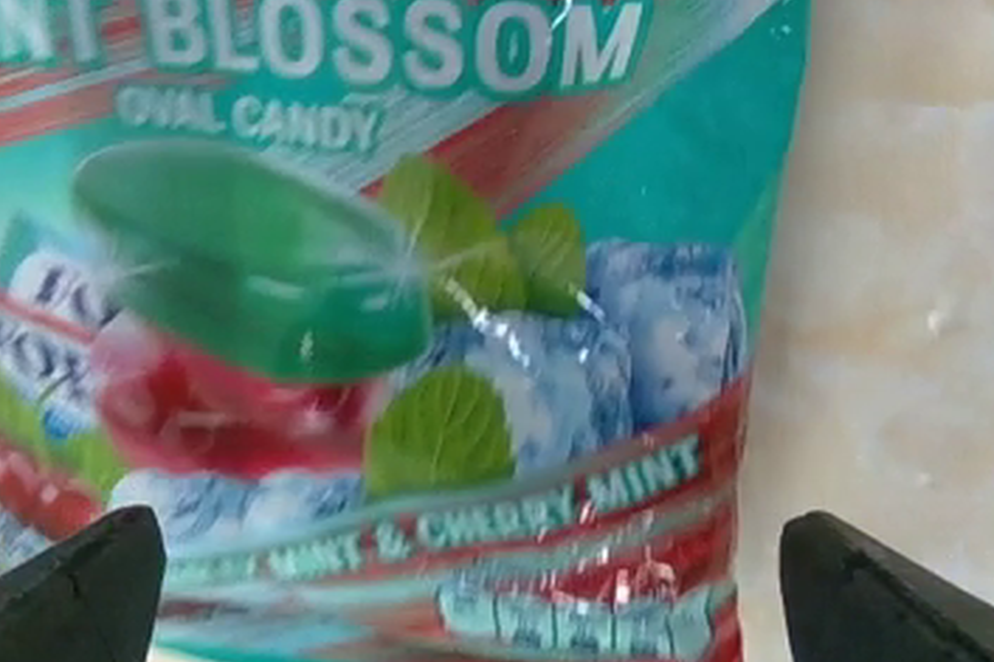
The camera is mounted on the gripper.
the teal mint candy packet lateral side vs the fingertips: left
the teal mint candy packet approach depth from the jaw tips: 32 millimetres
